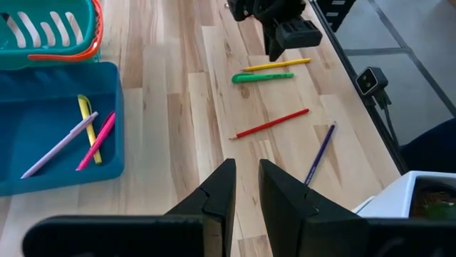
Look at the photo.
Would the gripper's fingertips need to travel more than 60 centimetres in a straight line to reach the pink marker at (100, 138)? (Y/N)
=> N.
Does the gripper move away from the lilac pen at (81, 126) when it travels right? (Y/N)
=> Y.
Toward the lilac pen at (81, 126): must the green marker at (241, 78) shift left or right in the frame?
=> left
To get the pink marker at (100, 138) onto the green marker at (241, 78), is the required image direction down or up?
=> up
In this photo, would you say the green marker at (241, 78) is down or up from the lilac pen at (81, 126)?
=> up
